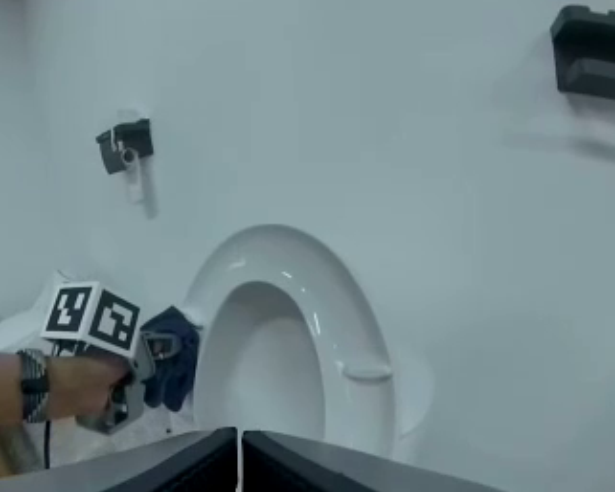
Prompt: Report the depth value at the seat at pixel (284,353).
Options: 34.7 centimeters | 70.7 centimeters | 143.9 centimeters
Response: 34.7 centimeters

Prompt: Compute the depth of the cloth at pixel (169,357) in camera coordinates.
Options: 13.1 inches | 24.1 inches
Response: 13.1 inches

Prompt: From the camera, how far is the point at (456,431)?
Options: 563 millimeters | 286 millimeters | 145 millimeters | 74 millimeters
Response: 563 millimeters

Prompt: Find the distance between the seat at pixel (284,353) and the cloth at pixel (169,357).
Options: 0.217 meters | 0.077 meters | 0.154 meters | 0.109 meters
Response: 0.154 meters

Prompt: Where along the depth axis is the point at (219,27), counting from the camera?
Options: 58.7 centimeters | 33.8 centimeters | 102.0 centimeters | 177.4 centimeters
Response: 58.7 centimeters

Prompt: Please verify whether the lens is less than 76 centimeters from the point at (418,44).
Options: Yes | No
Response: Yes

